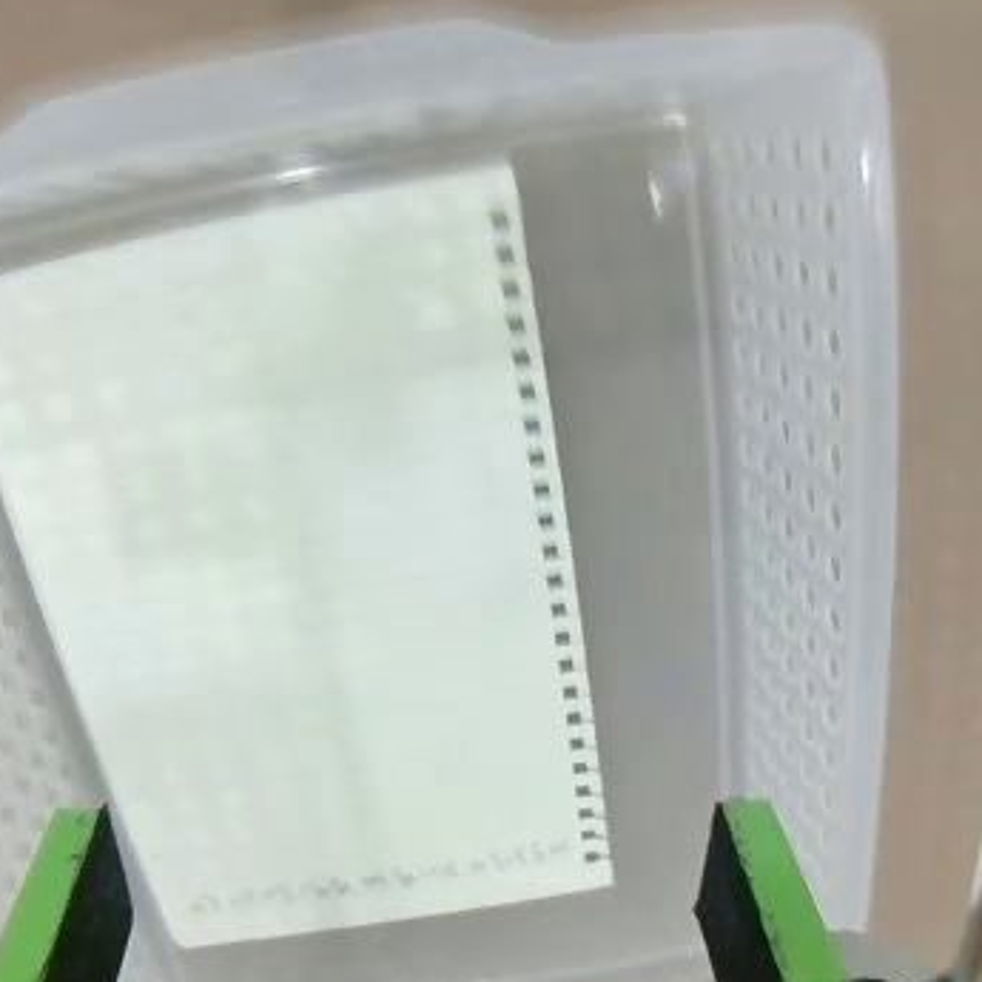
Check whether the width of the paper is under 9 cm. (Y/N)
N
So which is further, the paper or the basket?
The paper lies farther out.
